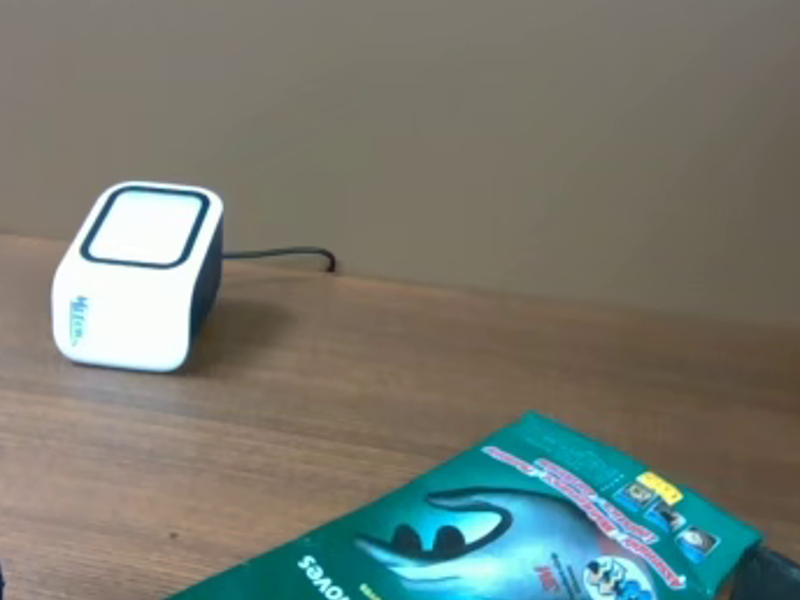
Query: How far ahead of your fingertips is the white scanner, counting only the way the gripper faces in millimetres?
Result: About 364 millimetres.
